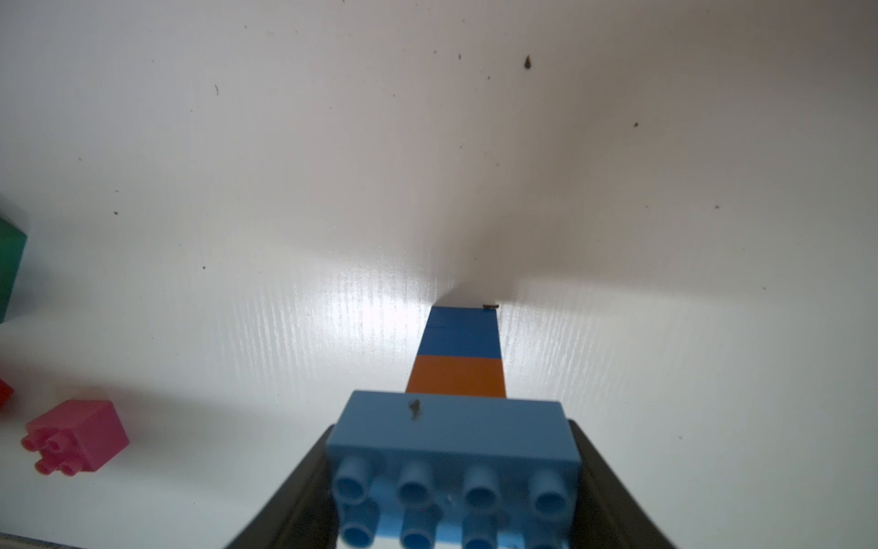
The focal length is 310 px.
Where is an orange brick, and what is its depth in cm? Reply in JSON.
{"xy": [461, 376], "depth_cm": 10.0}
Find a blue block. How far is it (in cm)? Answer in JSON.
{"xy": [455, 470], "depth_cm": 7.4}
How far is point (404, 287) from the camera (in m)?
0.146
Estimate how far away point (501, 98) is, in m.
0.120
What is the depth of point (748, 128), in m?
0.118
